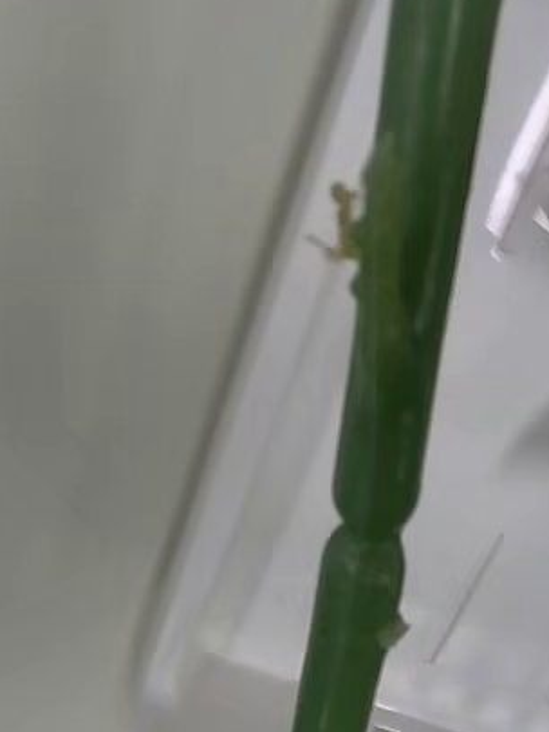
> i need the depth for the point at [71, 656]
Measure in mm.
342 mm
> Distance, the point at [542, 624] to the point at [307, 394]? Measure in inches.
5.7 in
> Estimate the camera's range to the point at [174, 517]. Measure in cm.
30.9 cm
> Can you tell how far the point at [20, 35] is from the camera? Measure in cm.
25.3 cm
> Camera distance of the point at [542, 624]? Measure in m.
0.295 m
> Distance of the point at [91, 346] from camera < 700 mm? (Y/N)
Y
